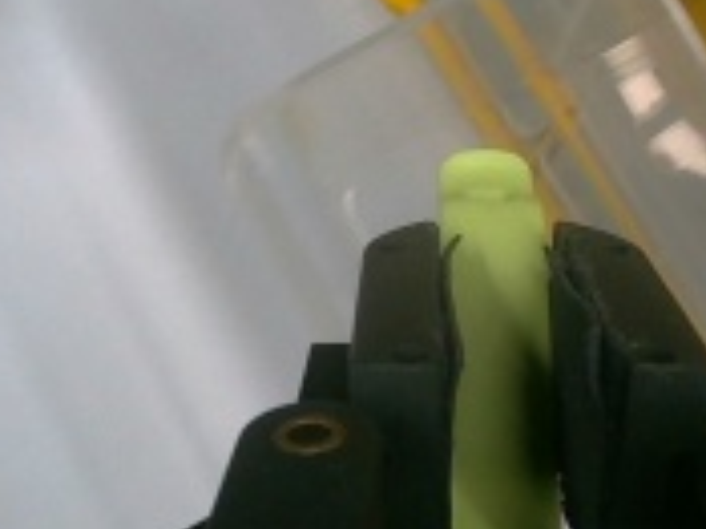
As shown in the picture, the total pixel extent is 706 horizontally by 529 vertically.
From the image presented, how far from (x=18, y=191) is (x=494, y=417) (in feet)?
1.322

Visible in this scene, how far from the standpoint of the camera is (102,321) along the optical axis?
440mm

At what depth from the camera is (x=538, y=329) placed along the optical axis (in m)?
0.096

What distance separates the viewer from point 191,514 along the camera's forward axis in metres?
0.429

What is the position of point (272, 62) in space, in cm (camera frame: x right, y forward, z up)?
(-4.0, 45.1, 10.2)

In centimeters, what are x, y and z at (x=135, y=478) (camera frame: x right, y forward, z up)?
(-10.4, 43.1, -10.3)

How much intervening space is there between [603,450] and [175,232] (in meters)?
0.385

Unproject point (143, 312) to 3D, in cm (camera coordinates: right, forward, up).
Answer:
(-10.2, 44.0, -2.4)

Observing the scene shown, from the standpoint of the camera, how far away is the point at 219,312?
0.439 meters

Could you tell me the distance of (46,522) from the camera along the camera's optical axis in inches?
16.94

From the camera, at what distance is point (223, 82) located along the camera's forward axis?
0.451m

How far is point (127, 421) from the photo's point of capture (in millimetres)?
434

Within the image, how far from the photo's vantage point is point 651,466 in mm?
73

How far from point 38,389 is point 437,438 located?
0.398m

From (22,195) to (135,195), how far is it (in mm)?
55

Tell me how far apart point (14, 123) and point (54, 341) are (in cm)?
11.1

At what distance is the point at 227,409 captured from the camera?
1.422ft
